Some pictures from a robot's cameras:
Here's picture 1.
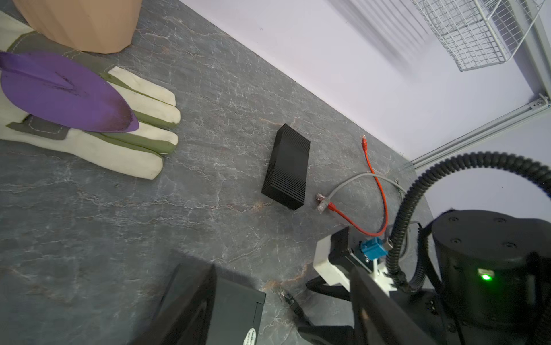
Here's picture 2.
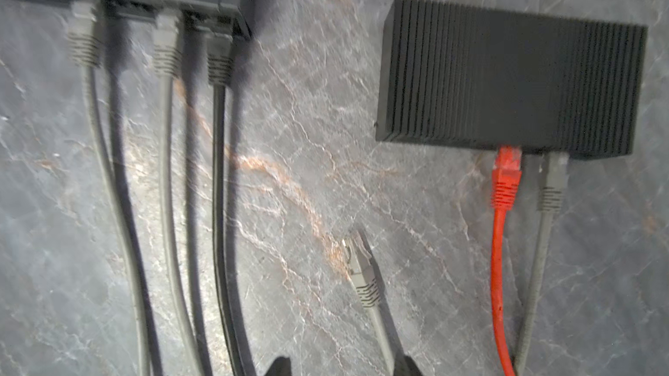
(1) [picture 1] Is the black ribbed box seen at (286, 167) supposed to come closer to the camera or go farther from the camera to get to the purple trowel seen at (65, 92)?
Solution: closer
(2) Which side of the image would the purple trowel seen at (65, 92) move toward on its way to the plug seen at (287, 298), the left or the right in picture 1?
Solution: right
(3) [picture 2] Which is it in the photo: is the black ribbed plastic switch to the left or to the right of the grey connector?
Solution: right
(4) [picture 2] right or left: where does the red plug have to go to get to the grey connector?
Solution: left
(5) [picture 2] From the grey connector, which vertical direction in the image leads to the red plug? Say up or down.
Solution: down
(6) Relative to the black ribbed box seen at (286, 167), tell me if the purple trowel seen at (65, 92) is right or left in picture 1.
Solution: left
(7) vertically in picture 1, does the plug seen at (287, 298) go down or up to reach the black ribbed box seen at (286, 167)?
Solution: up
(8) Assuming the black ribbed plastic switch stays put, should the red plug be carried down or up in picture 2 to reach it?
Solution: up
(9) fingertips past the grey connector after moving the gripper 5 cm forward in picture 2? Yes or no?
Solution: no
